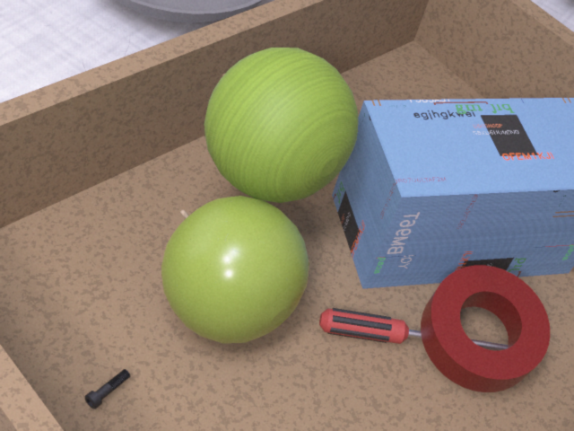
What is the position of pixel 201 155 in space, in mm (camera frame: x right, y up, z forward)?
(-50, 35, 528)

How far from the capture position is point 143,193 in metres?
0.502

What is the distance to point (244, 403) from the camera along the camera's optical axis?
0.429 meters

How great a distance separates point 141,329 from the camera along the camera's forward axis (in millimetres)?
445

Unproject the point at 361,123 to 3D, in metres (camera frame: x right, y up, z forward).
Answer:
(0.039, 0.048, 0.476)

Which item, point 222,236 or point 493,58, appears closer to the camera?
point 222,236

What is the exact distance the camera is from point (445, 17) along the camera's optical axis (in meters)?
0.609

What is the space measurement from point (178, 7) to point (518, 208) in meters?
0.279

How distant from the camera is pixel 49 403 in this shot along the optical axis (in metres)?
0.411

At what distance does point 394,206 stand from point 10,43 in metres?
0.275

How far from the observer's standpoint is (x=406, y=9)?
602mm

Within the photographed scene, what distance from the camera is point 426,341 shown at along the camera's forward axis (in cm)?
45.8

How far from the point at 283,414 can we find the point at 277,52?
0.169 metres

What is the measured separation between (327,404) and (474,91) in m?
0.271

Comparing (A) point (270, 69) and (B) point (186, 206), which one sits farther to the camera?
(B) point (186, 206)

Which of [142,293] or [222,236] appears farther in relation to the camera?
[142,293]

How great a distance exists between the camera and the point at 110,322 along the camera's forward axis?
0.444 metres
